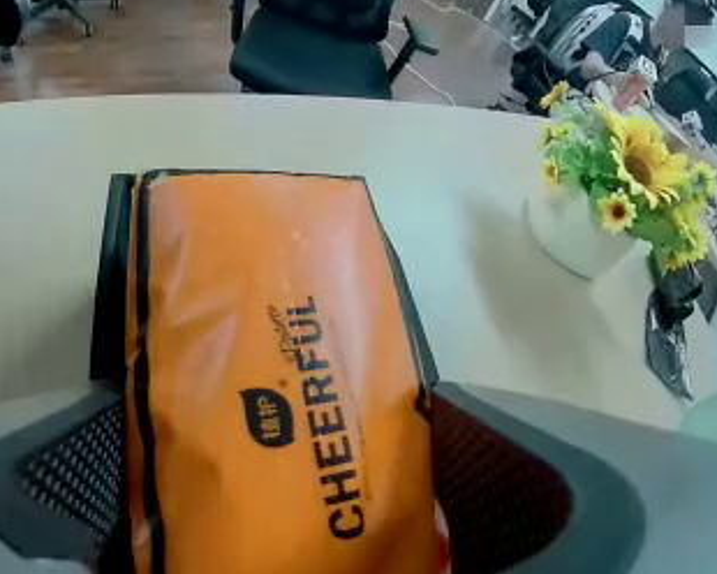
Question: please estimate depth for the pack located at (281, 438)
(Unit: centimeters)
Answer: 6.9

